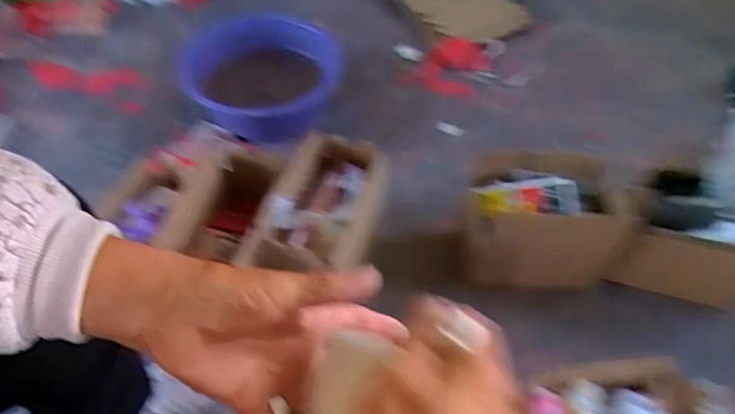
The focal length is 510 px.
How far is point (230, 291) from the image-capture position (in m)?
0.26

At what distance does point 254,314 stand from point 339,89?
85.9 cm

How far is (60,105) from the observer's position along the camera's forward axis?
1.01m

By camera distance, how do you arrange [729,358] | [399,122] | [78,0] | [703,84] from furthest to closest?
1. [703,84]
2. [78,0]
3. [399,122]
4. [729,358]

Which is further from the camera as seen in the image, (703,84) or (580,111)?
(703,84)

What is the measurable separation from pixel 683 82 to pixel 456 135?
2.315 ft

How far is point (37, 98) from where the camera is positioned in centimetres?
101.1

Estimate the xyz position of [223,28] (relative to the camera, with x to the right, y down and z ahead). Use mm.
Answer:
(-315, -388, 1121)

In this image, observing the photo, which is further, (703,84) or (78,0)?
(703,84)

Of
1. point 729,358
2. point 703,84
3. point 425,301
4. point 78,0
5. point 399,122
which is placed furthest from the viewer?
point 703,84

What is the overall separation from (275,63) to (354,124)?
20.3cm

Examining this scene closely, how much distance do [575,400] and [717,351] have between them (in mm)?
310

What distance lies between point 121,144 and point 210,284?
2.650 ft

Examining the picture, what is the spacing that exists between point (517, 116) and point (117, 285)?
89.5 centimetres

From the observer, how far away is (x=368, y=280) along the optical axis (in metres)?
0.26

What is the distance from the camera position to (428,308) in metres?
0.25

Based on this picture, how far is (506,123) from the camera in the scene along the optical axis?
3.357ft

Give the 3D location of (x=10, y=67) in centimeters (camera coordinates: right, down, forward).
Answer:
(-71.3, -27.8, 102.9)

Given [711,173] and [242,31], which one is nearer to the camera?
[711,173]

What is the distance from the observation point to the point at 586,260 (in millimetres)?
734

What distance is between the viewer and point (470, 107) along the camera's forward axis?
41.72 inches

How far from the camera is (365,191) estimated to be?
705 mm

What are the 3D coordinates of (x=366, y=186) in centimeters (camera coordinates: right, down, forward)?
(-0.1, -2.9, 70.7)
